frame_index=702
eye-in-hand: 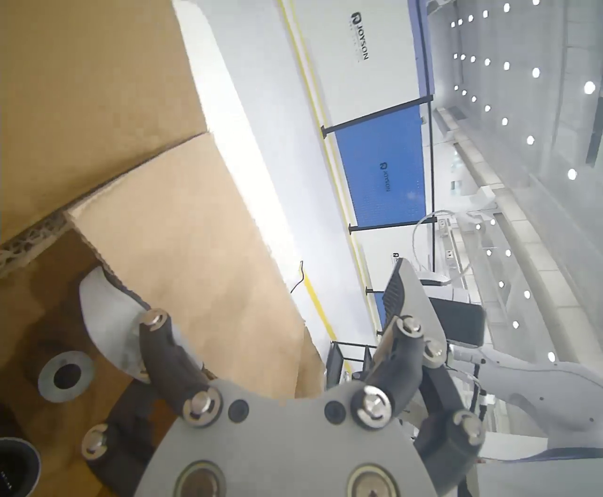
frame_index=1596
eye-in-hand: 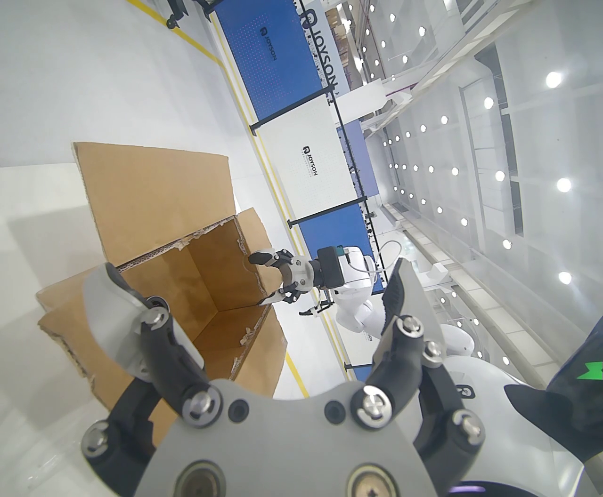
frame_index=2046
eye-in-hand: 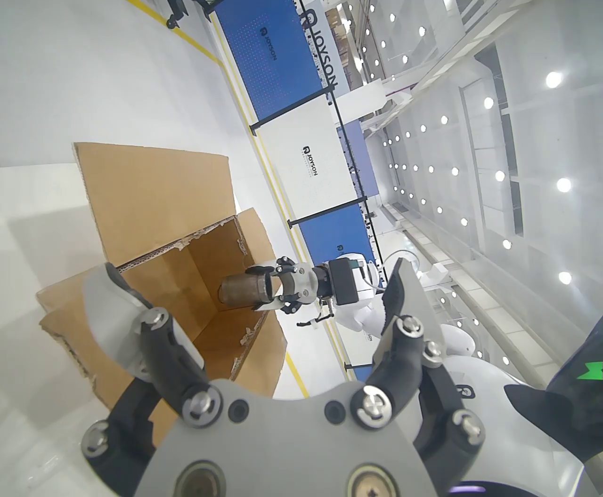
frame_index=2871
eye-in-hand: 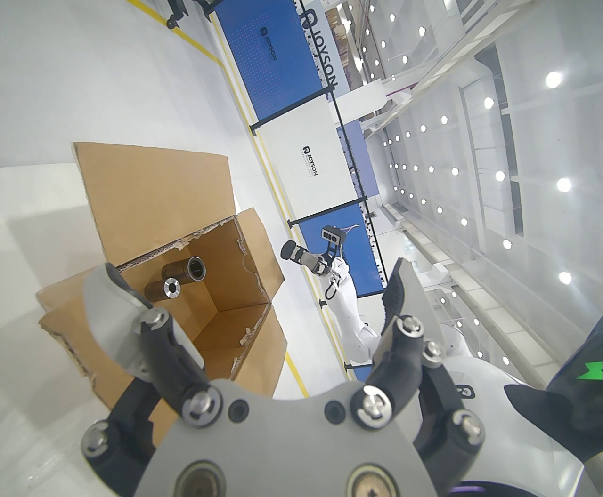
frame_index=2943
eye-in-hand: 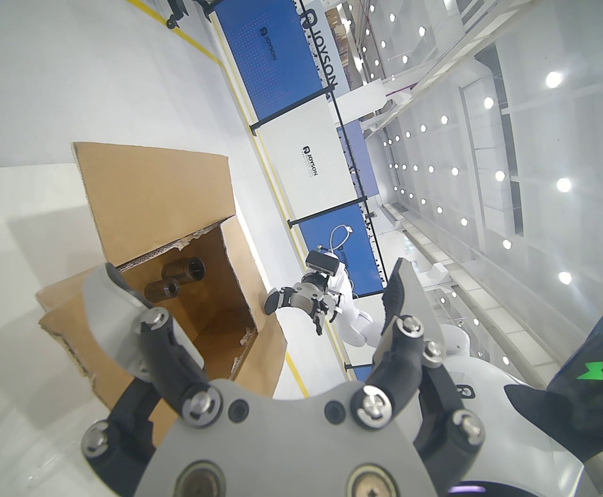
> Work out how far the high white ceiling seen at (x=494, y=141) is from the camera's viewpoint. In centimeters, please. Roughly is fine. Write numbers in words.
Four hundred fifty-seven centimetres
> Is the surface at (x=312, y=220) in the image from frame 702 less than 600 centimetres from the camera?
Yes
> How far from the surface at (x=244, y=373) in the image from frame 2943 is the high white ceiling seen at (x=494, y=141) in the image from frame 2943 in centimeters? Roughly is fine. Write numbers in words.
Six hundred sixty-nine centimetres
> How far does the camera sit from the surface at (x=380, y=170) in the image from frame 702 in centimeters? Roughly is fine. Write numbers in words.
Two hundred sixty-three centimetres
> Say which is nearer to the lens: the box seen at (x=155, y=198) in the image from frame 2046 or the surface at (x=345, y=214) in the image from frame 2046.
The box seen at (x=155, y=198) in the image from frame 2046
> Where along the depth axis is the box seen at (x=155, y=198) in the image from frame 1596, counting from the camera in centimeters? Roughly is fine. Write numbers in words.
Twenty-six centimetres
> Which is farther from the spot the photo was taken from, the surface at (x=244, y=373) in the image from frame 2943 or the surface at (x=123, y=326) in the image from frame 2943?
The surface at (x=244, y=373) in the image from frame 2943
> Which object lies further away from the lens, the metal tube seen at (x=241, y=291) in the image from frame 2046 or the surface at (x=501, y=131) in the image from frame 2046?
The surface at (x=501, y=131) in the image from frame 2046
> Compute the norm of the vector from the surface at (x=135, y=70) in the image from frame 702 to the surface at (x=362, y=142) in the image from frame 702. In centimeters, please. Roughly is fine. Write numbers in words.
Two hundred eighty-one centimetres
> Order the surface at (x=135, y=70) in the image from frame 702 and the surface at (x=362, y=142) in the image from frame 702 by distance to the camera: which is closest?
The surface at (x=135, y=70) in the image from frame 702
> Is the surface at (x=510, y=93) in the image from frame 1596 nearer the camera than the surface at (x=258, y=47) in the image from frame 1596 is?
No
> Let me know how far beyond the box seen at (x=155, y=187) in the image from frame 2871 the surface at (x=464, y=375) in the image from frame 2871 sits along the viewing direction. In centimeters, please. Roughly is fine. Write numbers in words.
Fifteen centimetres
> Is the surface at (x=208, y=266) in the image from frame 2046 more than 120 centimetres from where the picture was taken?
No
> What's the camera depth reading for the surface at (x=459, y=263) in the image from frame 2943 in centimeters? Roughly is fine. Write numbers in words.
Six hundred twenty-nine centimetres
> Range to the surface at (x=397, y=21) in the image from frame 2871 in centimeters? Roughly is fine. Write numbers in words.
Five hundred thirty-five centimetres
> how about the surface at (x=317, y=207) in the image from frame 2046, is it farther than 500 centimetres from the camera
No
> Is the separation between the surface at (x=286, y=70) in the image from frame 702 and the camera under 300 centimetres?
Yes
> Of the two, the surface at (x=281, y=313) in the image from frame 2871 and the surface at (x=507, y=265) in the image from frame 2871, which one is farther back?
The surface at (x=507, y=265) in the image from frame 2871
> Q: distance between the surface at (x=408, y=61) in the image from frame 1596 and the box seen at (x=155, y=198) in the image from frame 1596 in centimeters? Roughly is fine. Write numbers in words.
Seven hundred sixty-two centimetres
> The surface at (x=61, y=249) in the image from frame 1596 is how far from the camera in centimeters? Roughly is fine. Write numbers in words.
Thirty centimetres
